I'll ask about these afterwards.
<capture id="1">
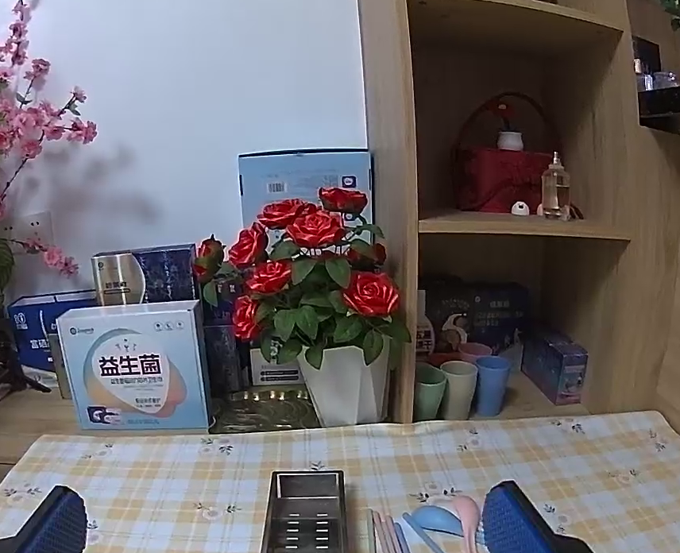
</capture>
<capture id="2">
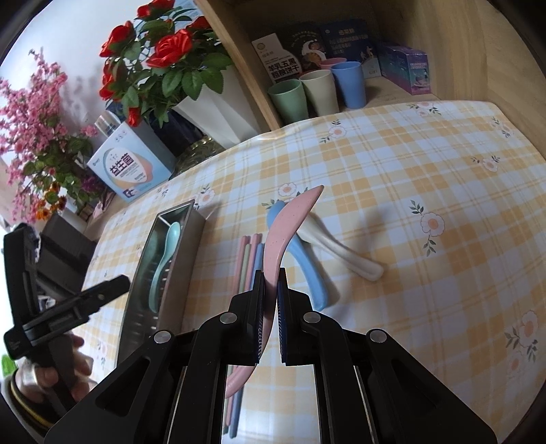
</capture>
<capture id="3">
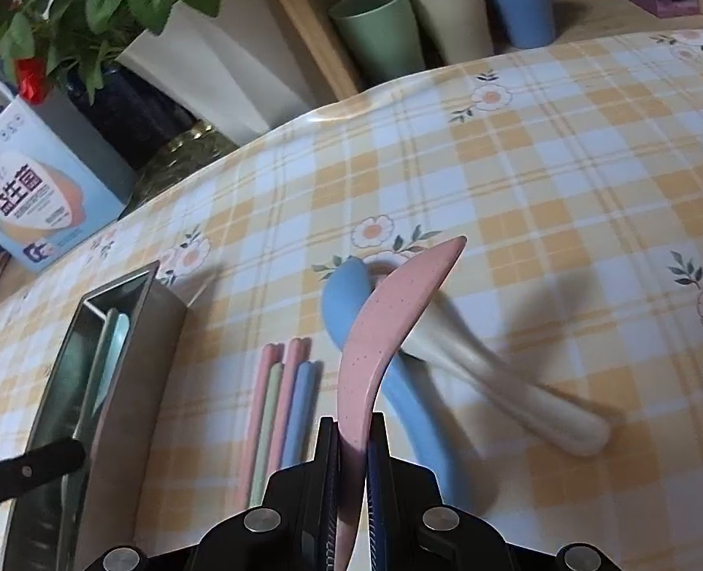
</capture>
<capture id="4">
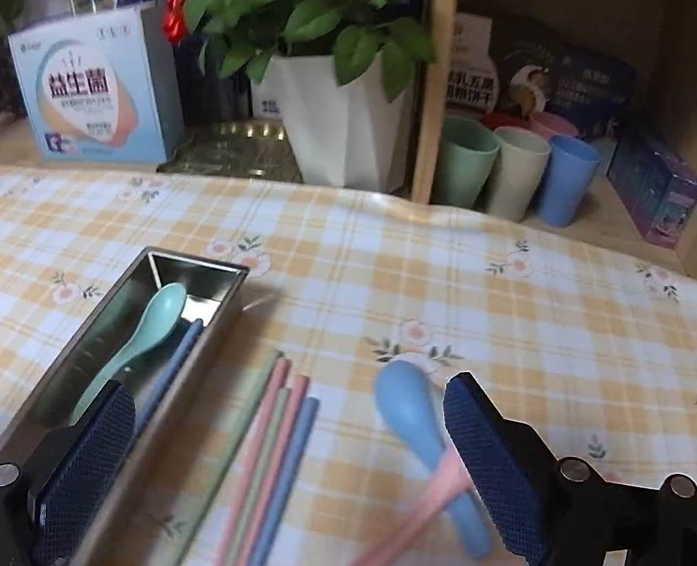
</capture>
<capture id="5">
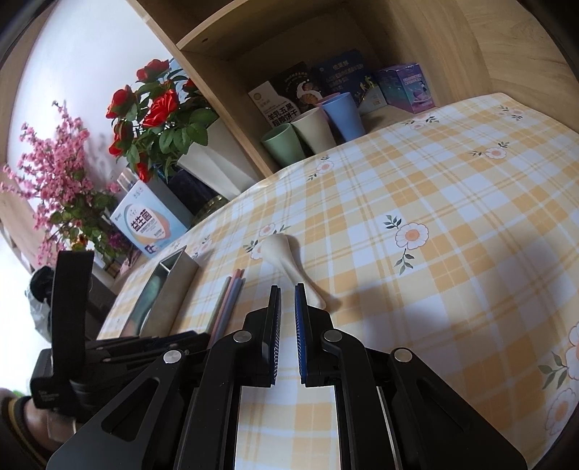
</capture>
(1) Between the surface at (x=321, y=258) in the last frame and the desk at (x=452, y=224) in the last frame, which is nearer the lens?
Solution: desk at (x=452, y=224) in the last frame
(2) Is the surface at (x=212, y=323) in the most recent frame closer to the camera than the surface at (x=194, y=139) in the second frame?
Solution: yes
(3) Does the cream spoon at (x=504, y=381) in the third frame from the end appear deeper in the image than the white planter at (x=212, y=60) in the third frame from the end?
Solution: no
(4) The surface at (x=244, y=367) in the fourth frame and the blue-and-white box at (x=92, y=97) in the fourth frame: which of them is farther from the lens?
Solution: blue-and-white box at (x=92, y=97) in the fourth frame
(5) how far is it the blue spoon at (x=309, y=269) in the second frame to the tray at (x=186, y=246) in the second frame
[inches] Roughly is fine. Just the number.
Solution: 7
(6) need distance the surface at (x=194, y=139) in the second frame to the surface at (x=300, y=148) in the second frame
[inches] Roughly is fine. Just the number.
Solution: 18
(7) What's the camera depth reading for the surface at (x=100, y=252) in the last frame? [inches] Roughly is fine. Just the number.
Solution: 37
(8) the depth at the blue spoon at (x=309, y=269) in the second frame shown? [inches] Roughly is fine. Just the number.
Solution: 8
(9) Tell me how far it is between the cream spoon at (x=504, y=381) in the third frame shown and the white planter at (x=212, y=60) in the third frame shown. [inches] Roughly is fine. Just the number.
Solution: 13
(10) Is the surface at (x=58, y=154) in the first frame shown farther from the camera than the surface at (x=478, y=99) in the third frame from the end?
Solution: yes
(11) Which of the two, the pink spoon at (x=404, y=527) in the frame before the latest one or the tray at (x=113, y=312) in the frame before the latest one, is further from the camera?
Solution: tray
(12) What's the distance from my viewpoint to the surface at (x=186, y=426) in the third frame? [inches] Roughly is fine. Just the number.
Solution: 9
